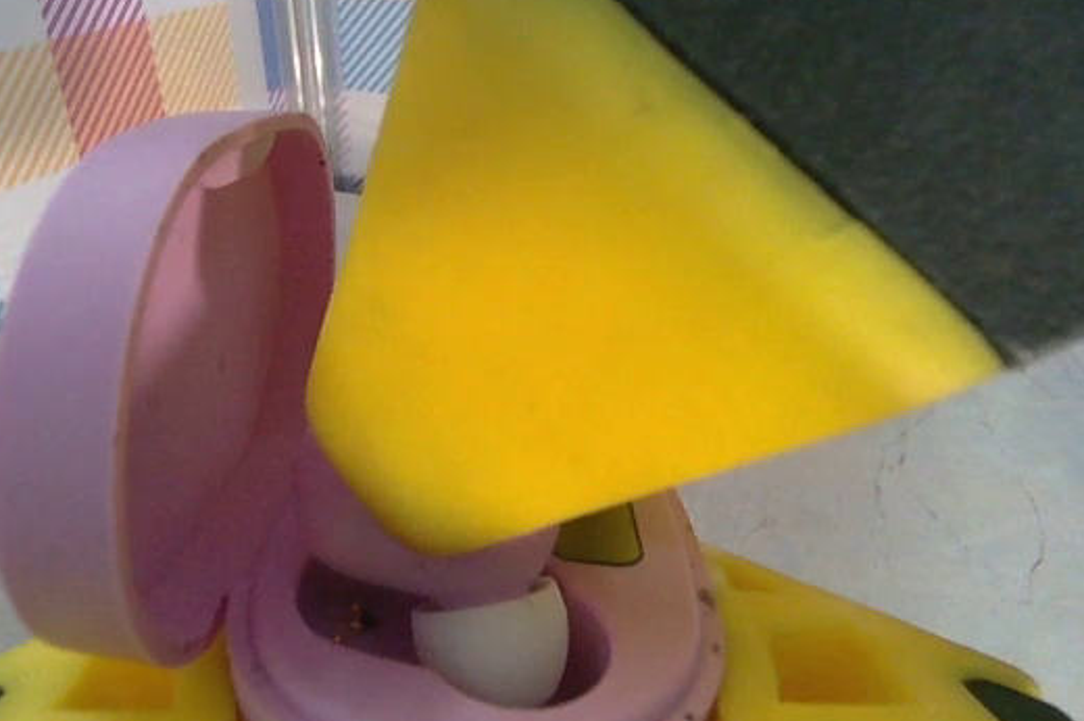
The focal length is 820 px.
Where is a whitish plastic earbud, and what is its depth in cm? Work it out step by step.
Pixel: (493, 642)
Edge pixels: (431, 670), (568, 635)
Size in the image = √((568 - 431)² + (670 - 635)²) = 141 px
Real size ≈ 1.0 cm
Distance from the camera = focal length · real size / size in the image = 820 · 1.0 / 141 = 5.8 cm
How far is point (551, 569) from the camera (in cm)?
6.5
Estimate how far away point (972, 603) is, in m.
0.330
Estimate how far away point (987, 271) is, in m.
0.034
